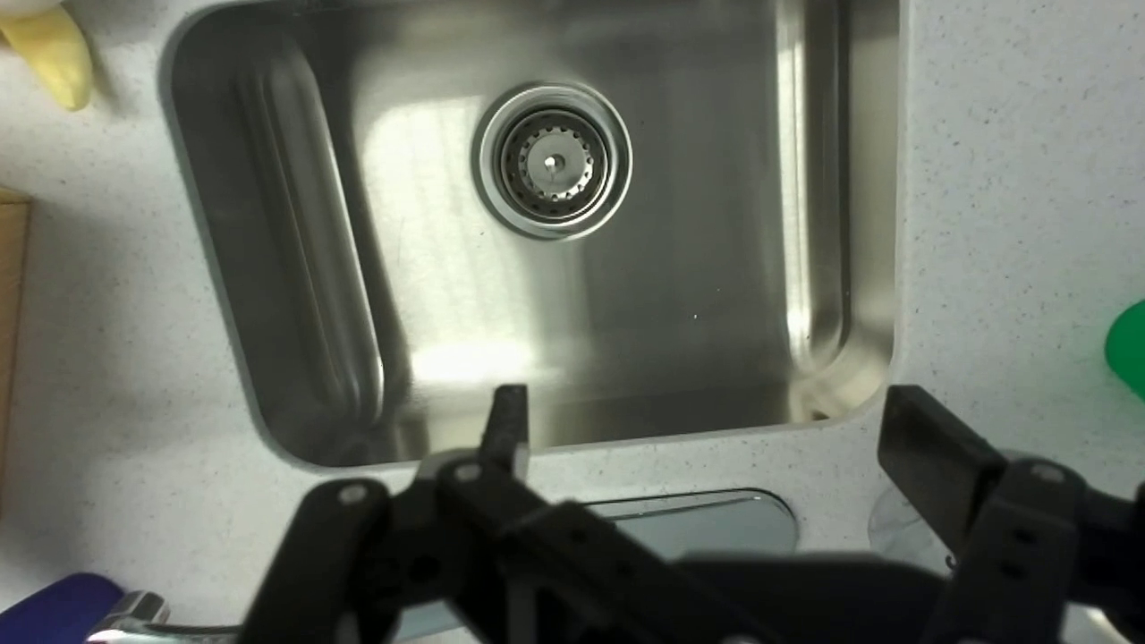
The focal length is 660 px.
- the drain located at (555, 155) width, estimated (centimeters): 11.9
